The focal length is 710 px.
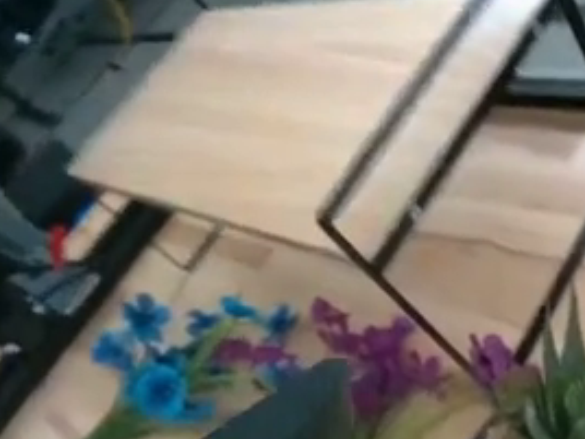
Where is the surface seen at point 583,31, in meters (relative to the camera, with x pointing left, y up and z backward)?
(-0.172, 0.112, -0.404)

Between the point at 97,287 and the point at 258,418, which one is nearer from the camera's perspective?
the point at 258,418

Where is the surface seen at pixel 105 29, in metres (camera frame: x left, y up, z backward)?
(1.059, 1.112, -4.622)

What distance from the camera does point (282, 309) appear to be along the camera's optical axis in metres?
0.593

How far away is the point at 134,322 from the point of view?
539 millimetres

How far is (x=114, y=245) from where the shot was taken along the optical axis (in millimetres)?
822

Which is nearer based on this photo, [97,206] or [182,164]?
[182,164]

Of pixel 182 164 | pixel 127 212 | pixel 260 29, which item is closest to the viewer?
pixel 182 164

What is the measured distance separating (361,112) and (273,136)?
0.071 m

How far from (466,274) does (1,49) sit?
4.334 m

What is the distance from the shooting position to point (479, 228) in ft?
1.693

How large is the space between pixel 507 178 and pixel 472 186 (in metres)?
0.031

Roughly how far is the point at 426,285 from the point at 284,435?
0.450 m

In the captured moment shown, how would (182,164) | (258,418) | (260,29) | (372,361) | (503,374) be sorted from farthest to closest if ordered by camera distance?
(260,29), (182,164), (372,361), (503,374), (258,418)

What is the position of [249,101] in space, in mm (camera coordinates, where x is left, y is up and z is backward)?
(27, 83, -531)

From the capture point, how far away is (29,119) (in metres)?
4.350

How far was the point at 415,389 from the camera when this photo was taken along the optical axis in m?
0.458

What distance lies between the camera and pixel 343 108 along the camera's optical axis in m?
0.444

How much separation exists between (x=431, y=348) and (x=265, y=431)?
1.349 feet

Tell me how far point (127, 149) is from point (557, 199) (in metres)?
0.341

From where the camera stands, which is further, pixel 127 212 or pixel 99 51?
pixel 99 51

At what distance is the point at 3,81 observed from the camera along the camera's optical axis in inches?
173.39

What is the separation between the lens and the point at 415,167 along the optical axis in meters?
0.353
